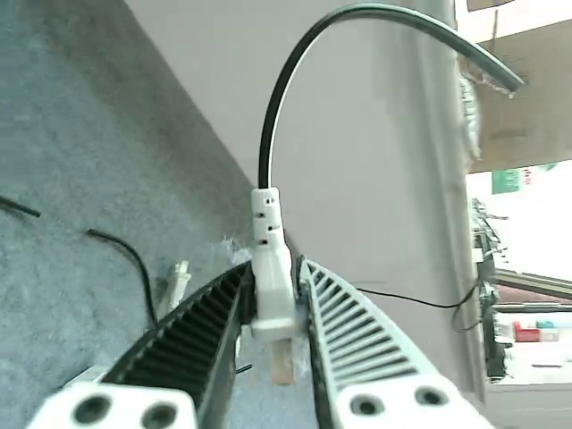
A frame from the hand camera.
camera-to-pixel x=252, y=48 minus camera-to-pixel x=82, y=366 in m?
Answer: 0.097m
camera-to-pixel x=447, y=129 minus camera-to-white two-prong plug seen at x=268, y=235 in m?
Answer: 0.271m
camera-to-pixel x=409, y=286 minus camera-to-pixel x=328, y=307 in m?
Answer: 0.530m
camera-to-pixel x=175, y=249 minus camera-to-pixel x=41, y=84 in m?
Answer: 0.106m
Give me the direct distance from the white two-prong plug seen at x=268, y=235 to pixel x=328, y=307. I need it in m.
Answer: 0.030m
